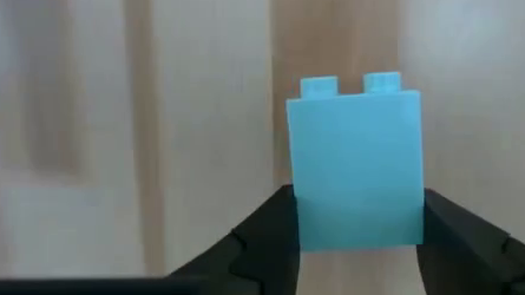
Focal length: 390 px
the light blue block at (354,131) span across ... 3.0 cm
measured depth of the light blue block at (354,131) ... 8.9 cm
